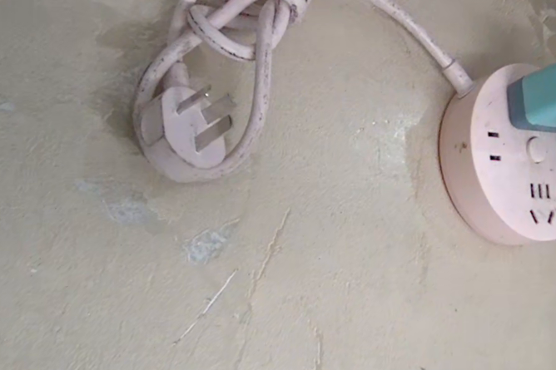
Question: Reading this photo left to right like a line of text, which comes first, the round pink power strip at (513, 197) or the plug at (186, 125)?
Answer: The plug.

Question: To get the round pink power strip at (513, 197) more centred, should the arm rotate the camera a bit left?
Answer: No.

